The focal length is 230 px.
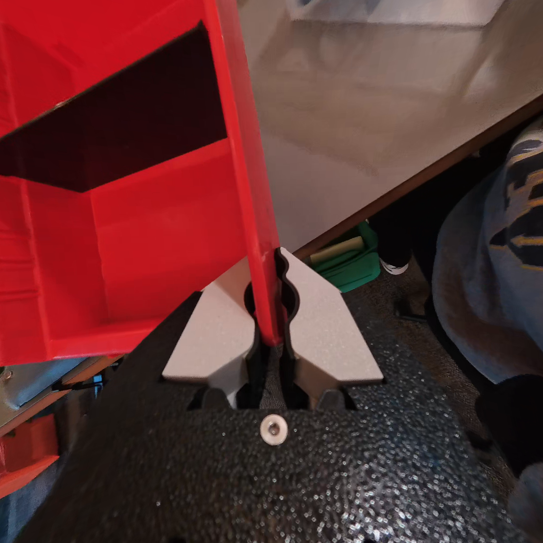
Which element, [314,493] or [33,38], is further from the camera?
[33,38]

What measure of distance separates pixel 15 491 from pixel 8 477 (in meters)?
0.57

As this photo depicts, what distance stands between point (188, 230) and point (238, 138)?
4.93 inches

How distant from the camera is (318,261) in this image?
2.566ft

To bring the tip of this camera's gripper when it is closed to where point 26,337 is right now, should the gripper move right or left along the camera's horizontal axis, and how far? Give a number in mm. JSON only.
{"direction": "left", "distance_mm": 187}

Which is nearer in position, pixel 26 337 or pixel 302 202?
pixel 26 337

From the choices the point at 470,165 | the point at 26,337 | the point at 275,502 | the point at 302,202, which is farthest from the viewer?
the point at 470,165

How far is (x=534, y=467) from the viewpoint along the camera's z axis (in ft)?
0.58

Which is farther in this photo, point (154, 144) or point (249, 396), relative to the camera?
point (154, 144)

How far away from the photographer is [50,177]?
189 mm

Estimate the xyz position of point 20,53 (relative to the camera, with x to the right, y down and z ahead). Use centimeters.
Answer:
(-20.6, -17.9, 18.6)

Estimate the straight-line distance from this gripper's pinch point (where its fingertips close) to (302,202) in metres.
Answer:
0.15

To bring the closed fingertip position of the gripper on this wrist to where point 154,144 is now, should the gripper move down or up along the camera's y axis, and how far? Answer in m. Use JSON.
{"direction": "up", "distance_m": 0.083}

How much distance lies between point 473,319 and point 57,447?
2348 mm

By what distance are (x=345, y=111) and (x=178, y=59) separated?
23.4 cm

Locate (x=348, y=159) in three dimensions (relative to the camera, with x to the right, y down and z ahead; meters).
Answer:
(0.090, -0.131, 0.266)

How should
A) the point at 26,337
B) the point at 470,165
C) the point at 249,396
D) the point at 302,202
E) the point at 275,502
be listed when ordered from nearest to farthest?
the point at 275,502, the point at 249,396, the point at 26,337, the point at 302,202, the point at 470,165

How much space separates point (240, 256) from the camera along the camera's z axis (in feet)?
0.62

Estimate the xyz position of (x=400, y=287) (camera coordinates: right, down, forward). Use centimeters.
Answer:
(48.4, 6.0, 85.6)

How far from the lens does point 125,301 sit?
0.22m

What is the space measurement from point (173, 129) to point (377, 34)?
0.997ft

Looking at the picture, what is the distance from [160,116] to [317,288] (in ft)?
0.51

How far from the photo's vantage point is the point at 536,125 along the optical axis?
206mm

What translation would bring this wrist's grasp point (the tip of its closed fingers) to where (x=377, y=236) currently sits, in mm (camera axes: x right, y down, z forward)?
(326, -92, 550)

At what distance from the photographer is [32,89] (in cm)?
19.1

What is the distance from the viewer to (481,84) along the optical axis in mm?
223

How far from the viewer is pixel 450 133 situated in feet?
0.74
